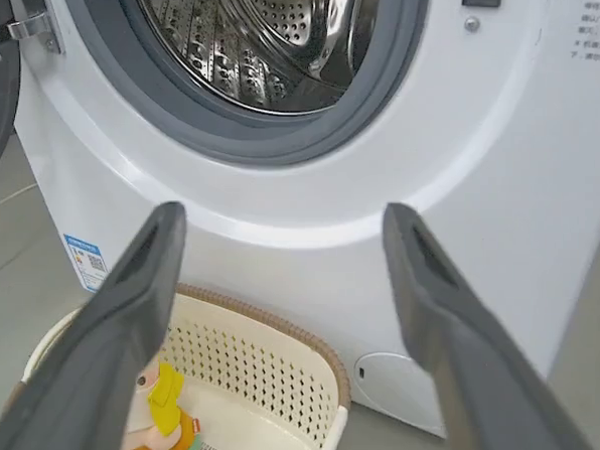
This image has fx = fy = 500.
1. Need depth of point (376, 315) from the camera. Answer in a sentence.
I'd say 47.6 centimetres.
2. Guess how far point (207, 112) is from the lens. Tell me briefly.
Somewhere near 50.6 centimetres.
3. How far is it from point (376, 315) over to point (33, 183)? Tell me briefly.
Roughly 90.8 centimetres in a straight line.
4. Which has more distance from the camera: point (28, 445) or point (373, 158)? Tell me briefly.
Probably point (373, 158).
